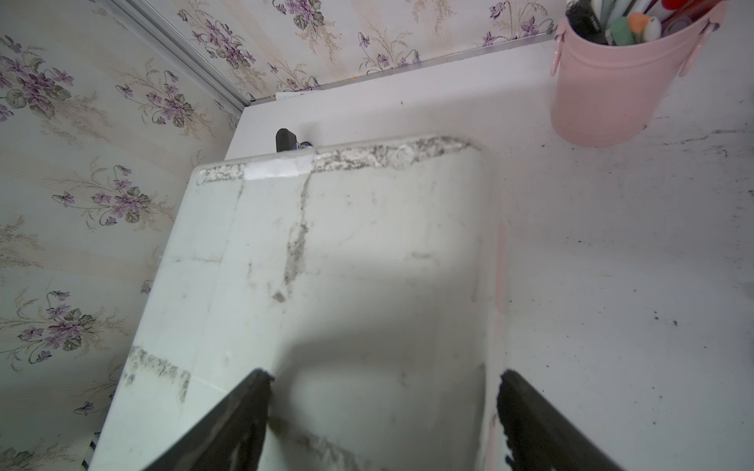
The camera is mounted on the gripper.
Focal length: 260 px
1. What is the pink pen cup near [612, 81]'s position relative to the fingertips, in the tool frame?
About 194 mm to the right, 96 mm up and 192 mm forward.
